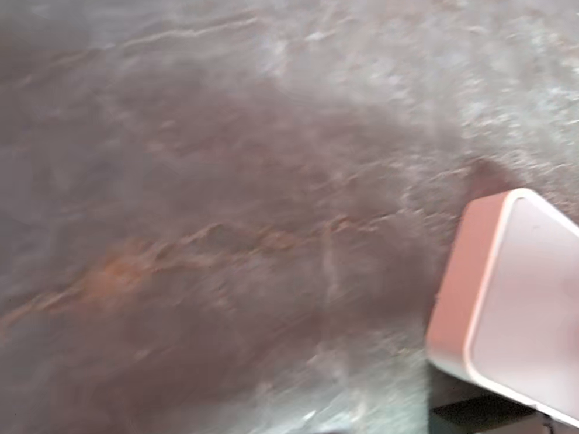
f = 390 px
which is nearer, the spot at (515, 84) or the spot at (13, 259)
Return JSON.

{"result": "spot at (13, 259)"}

What's the camera's distance to the spot at (333, 313), in inches? Return JSON.

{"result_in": 5.2}

Report the depth value at the spot at (176, 323). I need it in inches. Return JSON.

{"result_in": 4.7}

Next, the distance between the spot at (333, 313) and the spot at (176, 323). I need it in inches. Return JSON.

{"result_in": 1.9}

